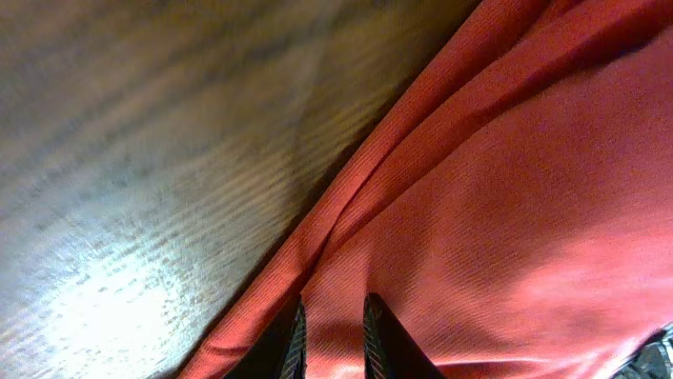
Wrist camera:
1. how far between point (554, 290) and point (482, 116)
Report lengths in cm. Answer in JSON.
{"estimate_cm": 6.3}
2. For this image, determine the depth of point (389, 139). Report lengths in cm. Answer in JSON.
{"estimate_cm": 9.5}
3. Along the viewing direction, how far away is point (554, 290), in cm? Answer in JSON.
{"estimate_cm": 10.9}
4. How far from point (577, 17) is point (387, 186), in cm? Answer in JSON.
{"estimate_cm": 6.4}
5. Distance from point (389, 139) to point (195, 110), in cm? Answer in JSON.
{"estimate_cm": 5.0}
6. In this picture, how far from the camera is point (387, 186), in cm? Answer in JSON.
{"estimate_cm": 10.0}
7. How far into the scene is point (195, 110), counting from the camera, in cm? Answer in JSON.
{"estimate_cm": 7.5}
